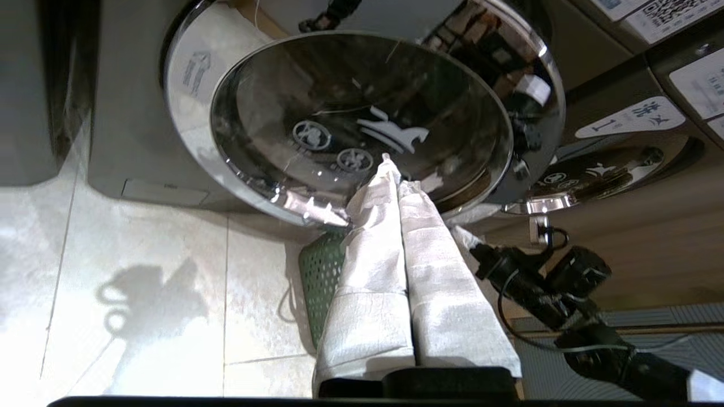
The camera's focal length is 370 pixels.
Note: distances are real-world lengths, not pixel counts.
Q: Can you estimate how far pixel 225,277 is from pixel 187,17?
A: About 71.4 centimetres.
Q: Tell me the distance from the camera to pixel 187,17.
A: About 38.1 centimetres.
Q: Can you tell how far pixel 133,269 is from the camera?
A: About 84.6 centimetres.
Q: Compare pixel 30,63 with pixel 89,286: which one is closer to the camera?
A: Pixel 30,63.
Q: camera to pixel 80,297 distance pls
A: About 77.1 centimetres.
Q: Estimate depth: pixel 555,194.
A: About 111.2 centimetres.
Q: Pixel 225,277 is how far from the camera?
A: About 96.1 centimetres.
